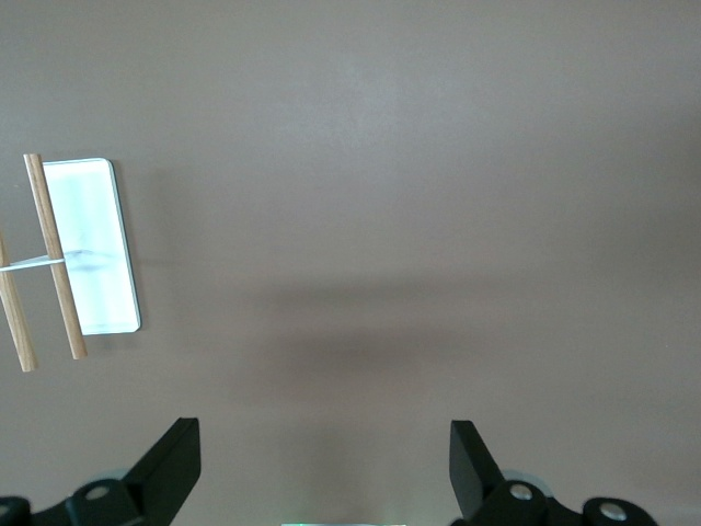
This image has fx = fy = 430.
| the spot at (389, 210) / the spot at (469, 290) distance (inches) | 6.1 |
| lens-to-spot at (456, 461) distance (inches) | 5.6 |
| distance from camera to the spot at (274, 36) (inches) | 20.6 |
